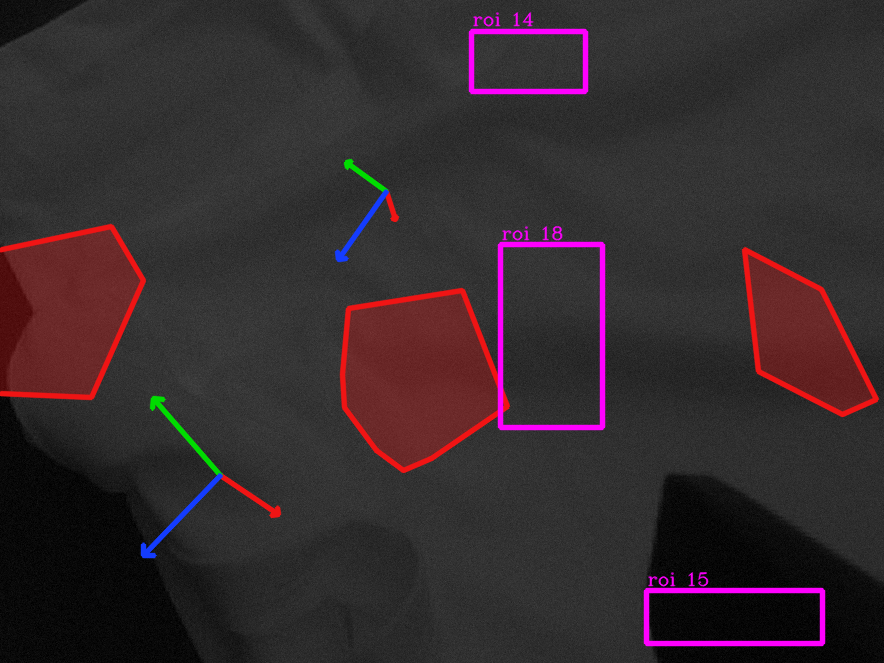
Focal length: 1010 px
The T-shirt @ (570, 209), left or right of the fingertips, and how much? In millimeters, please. right by 91
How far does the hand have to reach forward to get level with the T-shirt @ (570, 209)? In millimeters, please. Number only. 219
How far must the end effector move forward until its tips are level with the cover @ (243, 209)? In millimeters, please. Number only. 221
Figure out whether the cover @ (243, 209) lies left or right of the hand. left
